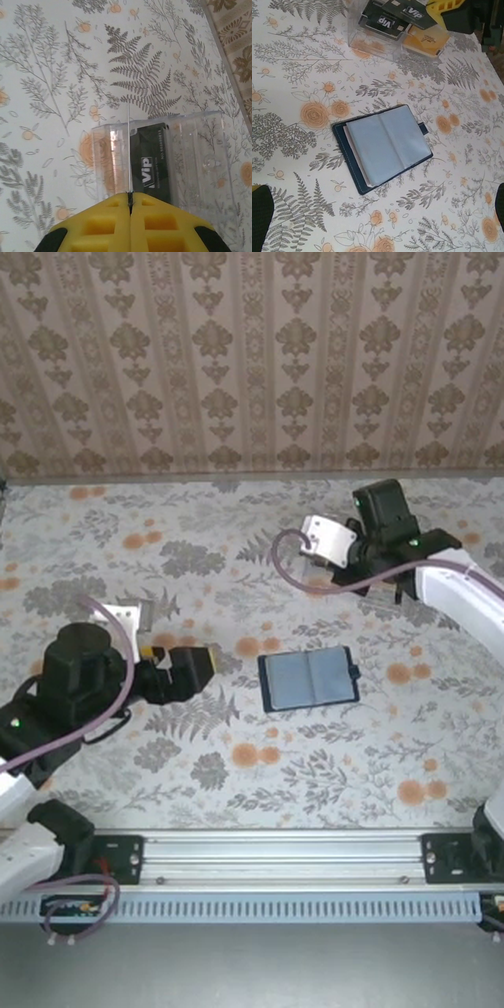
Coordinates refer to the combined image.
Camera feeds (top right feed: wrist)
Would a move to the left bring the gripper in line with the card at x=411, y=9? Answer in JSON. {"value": false}
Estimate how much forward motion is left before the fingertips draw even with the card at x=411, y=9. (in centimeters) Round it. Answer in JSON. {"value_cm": 31}
